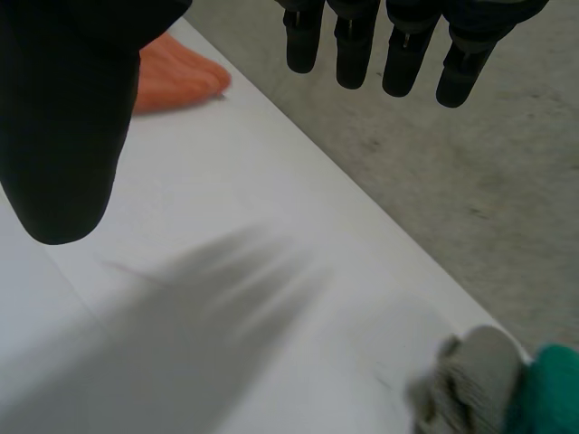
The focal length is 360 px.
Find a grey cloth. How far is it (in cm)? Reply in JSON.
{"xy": [479, 370], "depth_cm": 25.6}
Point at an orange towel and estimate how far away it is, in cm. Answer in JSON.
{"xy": [177, 79], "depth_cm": 43.4}
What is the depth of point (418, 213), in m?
0.630
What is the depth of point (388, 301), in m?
0.399
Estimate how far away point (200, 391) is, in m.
0.193
